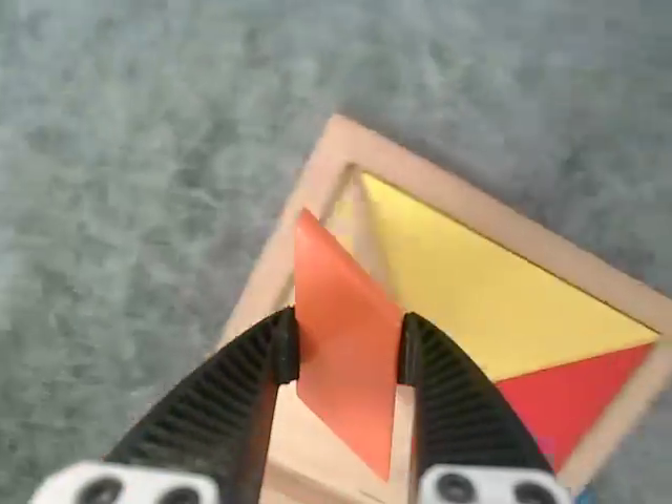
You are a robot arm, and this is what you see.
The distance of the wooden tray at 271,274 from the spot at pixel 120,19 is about 8.6 cm.
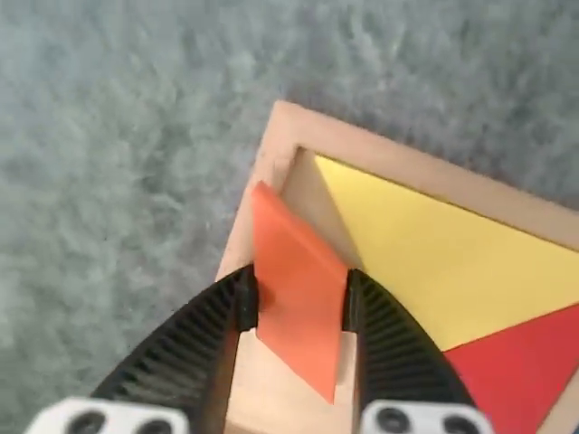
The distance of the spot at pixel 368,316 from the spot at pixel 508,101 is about 7.5 cm.
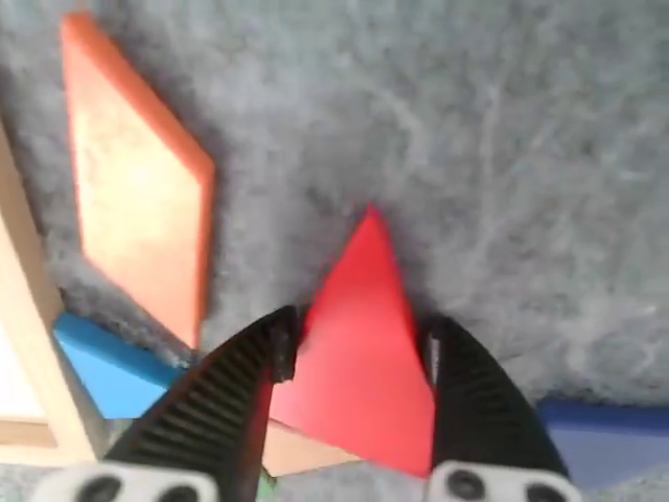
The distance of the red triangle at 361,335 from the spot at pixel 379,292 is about 1.2 cm.
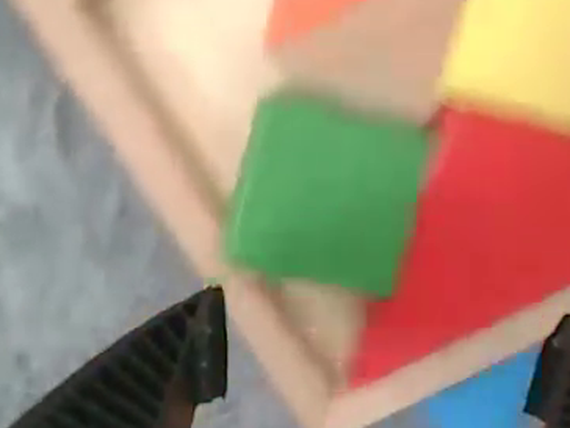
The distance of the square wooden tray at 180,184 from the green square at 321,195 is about 2.9 cm.
